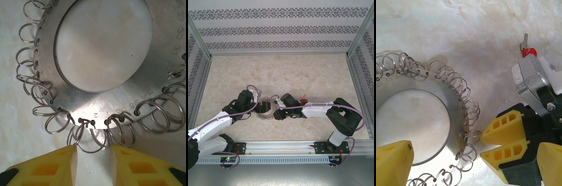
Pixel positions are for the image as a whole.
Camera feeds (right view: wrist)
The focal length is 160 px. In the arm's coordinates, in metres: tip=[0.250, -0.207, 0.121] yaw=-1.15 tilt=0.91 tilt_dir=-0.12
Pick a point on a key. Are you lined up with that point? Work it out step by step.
Key: pixel (528, 50)
Going straight down, the gripper lands at: (424, 143)
Offset right in the image ≈ 0.191 m
Offset up in the image ≈ 0.179 m
Image right, in the arm's axes = (cos(yaw), sin(yaw)) = (cos(-1.15), sin(-1.15)) = (0.408, -0.913)
Image up, in the arm's axes = (-sin(yaw), cos(yaw)) = (0.913, 0.408)
Move = offset right · image right + offset up · image up = 0.191 · (0.408, -0.913) + 0.179 · (0.913, 0.408) = (0.241, -0.101) m
New position = tip + move = (0.250, -0.207) + (0.241, -0.101) = (0.491, -0.308) m
Distance to move = √(0.241² + (-0.101)²) = 0.261 m
Lined up (within 0.02 m)? 0.261 ≥ 0.02, so no
